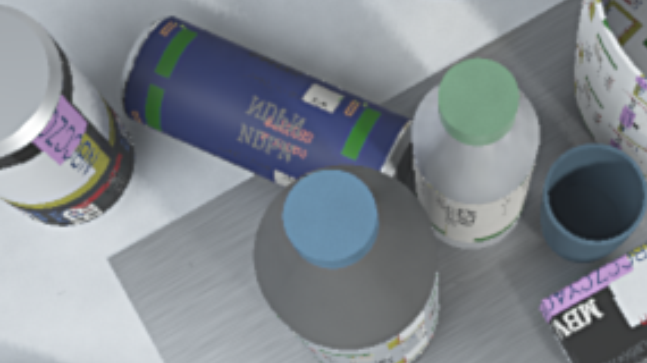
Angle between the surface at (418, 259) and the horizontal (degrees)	62
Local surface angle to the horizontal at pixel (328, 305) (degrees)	62
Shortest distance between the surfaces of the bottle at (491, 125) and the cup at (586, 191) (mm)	7
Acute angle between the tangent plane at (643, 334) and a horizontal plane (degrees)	0
